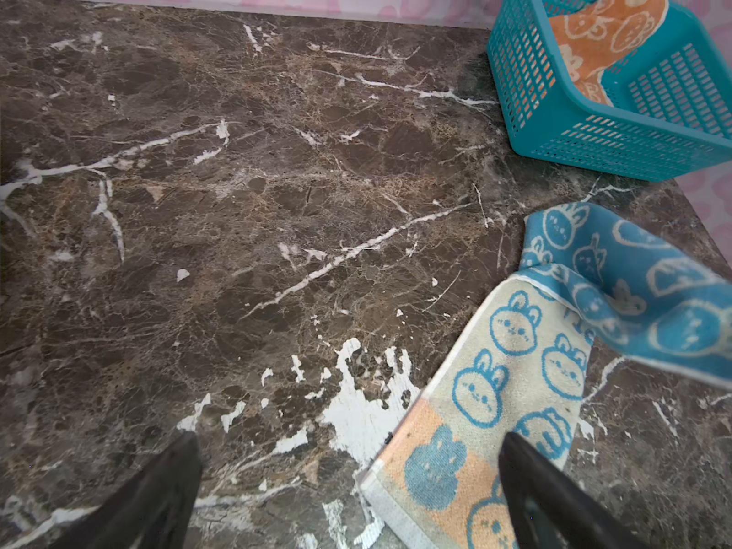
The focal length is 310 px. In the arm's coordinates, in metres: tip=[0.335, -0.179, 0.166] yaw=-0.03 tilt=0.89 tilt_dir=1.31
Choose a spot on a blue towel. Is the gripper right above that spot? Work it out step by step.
Blue towel: at (665, 311)
Where the gripper would land: (286, 426)
Gap right in the picture ≈ 0.308 m
Gap up in the picture ≈ 0.082 m
Picture right, in the arm's axes = (cos(yaw), sin(yaw)) = (cos(-0.03), sin(-0.03)) = (1.000, -0.030)
Picture up, in the arm's axes = (-sin(yaw), cos(yaw)) = (0.030, 1.000)
Move = gap right × picture right + gap up × picture up = 0.308 × (1.000, -0.030) + 0.082 × (0.030, 1.000) = (0.310, 0.073) m
Target = tip + move = (0.335, -0.179) + (0.310, 0.073) = (0.645, -0.106) m
Distance to move = √(0.310² + 0.073²) = 0.318 m
Lined up (within 0.02 m)? 0.318 ≥ 0.02, so no
